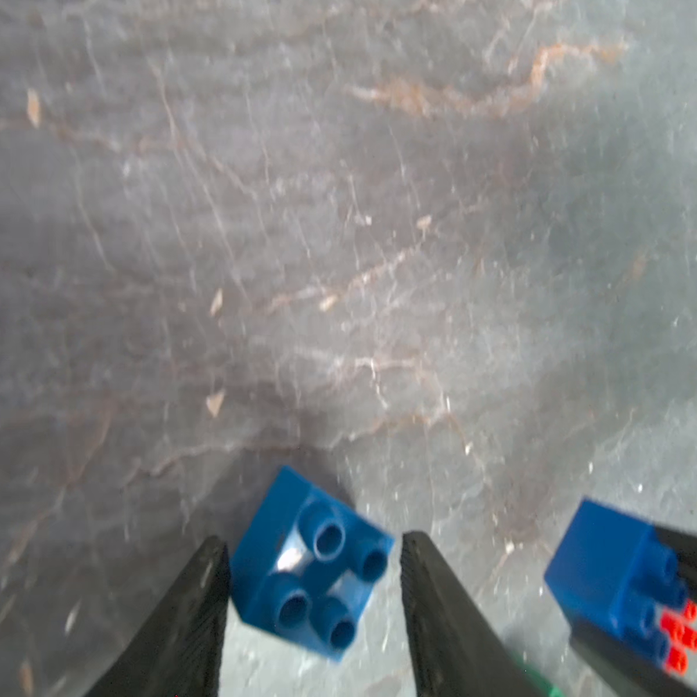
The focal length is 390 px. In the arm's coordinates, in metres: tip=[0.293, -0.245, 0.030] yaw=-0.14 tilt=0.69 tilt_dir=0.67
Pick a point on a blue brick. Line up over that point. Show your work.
Blue brick: pixel (309, 560)
Where the gripper would land: (310, 556)
Gap right in the picture ≈ 0.001 m
Gap up in the picture ≈ -0.002 m
Picture right, in the arm's axes = (cos(yaw), sin(yaw)) = (cos(-0.14), sin(-0.14)) = (0.990, -0.140)
Picture up, in the arm's axes = (-sin(yaw), cos(yaw)) = (0.140, 0.990)
Move = gap right × picture right + gap up × picture up = 0.001 × (0.990, -0.140) + (-0.002) × (0.140, 0.990) = (0.001, -0.002) m
Goal = tip + move = (0.293, -0.245) + (0.001, -0.002) = (0.294, -0.247) m
Length of the move = √(0.001² + (-0.002)²) = 0.002 m
Lined up before the move (within 0.02 m)? 0.002 < 0.02, so yes
